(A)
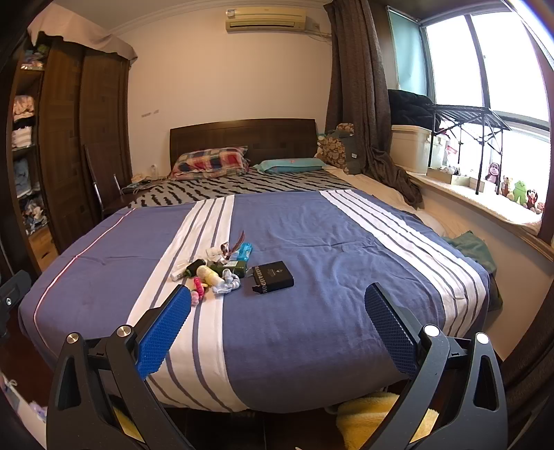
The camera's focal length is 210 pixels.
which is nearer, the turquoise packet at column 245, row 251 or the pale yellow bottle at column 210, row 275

the pale yellow bottle

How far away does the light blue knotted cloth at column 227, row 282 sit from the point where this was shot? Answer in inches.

16.4in

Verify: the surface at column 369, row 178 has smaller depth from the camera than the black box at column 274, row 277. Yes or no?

no

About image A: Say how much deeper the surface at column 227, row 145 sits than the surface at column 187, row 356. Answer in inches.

65.2in

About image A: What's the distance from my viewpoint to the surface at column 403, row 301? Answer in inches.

14.1in

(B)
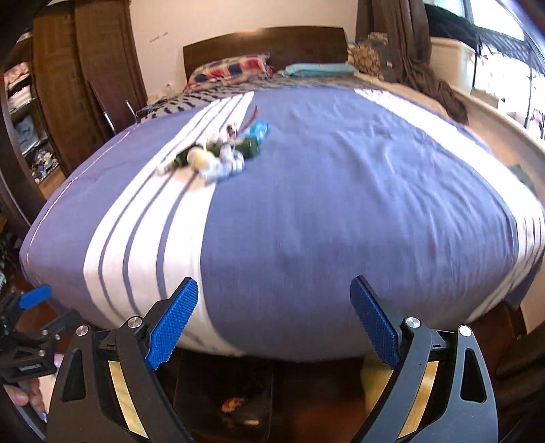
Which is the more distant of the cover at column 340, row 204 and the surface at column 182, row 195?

the surface at column 182, row 195

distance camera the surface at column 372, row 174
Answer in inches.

9.2in

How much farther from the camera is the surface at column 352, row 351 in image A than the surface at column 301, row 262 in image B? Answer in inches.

4.7in

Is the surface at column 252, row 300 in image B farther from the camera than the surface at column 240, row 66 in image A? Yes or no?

no

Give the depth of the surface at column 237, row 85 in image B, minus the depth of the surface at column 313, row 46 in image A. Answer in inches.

-17.4in

